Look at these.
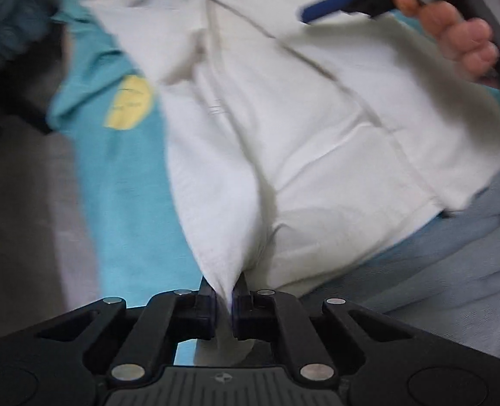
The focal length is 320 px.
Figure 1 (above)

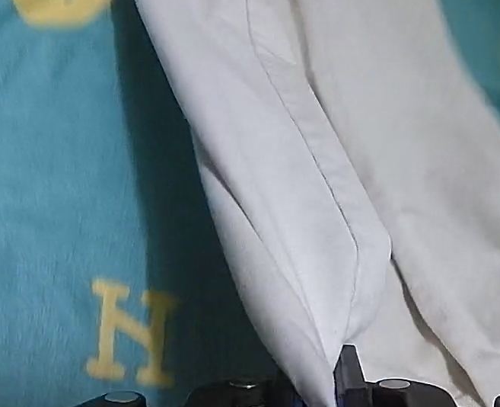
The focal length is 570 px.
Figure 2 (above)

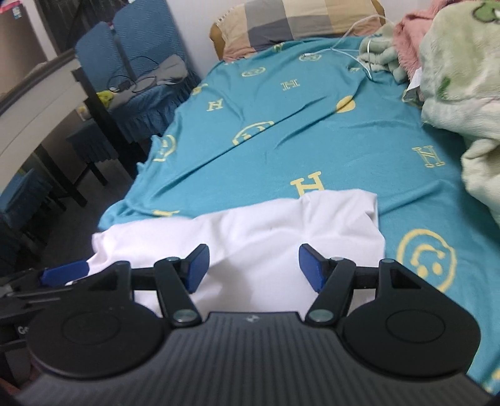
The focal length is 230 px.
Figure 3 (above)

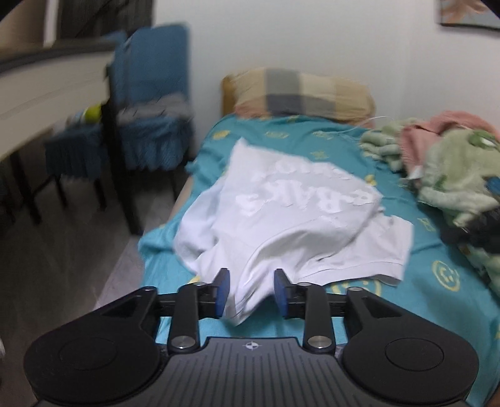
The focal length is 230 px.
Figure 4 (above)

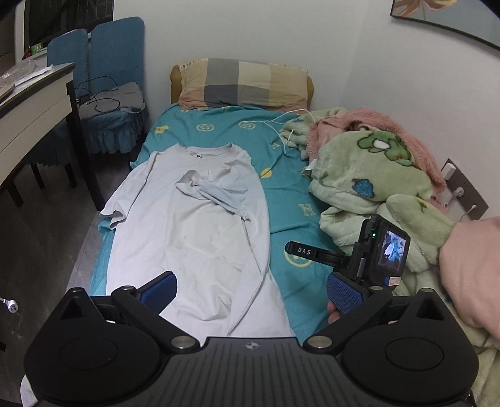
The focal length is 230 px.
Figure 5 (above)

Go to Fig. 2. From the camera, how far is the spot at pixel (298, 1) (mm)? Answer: The picture puts the spot at pixel (298, 1) at a depth of 366 millimetres.
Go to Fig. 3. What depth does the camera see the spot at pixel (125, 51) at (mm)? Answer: The spot at pixel (125, 51) lies at roughly 1021 millimetres from the camera.
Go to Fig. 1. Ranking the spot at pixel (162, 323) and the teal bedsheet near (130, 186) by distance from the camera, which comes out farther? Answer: Of the pair the spot at pixel (162, 323) and the teal bedsheet near (130, 186), the one farther out is the teal bedsheet near (130, 186).
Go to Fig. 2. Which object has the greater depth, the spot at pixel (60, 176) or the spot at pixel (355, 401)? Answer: Between the spot at pixel (60, 176) and the spot at pixel (355, 401), the more distant from the lens is the spot at pixel (60, 176).
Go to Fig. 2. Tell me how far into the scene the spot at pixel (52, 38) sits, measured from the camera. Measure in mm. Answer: In camera coordinates, the spot at pixel (52, 38) has a depth of 292 millimetres.
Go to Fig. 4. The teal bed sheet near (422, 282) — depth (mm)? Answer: From the lens, the teal bed sheet near (422, 282) is about 293 millimetres away.
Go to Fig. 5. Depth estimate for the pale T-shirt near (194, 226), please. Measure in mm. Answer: The pale T-shirt near (194, 226) appears at a camera distance of 556 millimetres.
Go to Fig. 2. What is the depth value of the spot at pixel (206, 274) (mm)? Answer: The scene depth at the spot at pixel (206, 274) is 285 millimetres.
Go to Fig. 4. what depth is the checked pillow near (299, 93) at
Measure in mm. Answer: The scene depth at the checked pillow near (299, 93) is 948 millimetres.
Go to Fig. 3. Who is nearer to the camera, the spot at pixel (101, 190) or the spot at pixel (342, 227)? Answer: Between the spot at pixel (101, 190) and the spot at pixel (342, 227), the one that comes first in depth is the spot at pixel (342, 227).
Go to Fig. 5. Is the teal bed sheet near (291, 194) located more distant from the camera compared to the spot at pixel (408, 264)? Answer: yes
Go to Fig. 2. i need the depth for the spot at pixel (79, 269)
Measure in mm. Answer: Along the camera's viewing axis, the spot at pixel (79, 269) is 256 millimetres out.
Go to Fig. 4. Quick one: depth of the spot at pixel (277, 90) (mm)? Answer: Measured from the camera, the spot at pixel (277, 90) is 951 millimetres away.
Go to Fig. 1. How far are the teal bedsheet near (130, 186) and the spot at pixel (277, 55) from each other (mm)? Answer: The vector from the teal bedsheet near (130, 186) to the spot at pixel (277, 55) has a length of 211 millimetres.
